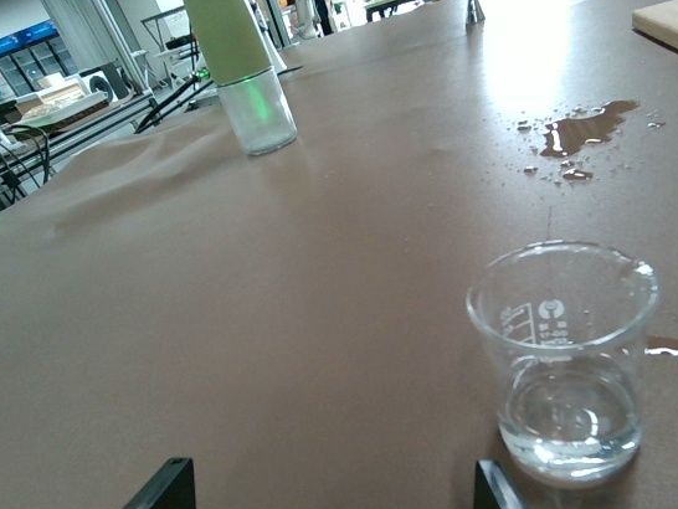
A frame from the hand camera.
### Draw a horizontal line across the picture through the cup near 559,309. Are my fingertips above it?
no

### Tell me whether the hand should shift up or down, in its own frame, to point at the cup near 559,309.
up

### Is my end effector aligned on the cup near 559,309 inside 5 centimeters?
no

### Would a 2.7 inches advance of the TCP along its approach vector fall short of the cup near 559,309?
no

